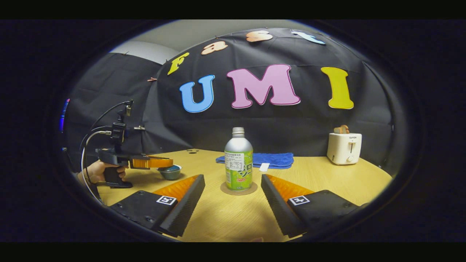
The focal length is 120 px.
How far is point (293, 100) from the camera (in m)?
0.520
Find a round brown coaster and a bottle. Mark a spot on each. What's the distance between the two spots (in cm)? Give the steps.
Round brown coaster: at (253, 188), depth: about 25.6 cm
Bottle: at (238, 147), depth: about 23.8 cm
Difference across the image: about 12.7 cm
Depth difference = 25.6 - 23.8 = 1.8 cm
Distance = sqrt(difference across the image^2 + depth difference^2) = sqrt(12.7^2 + 1.8^2) = 12.8 cm
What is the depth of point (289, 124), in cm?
54.8
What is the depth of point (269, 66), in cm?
53.4
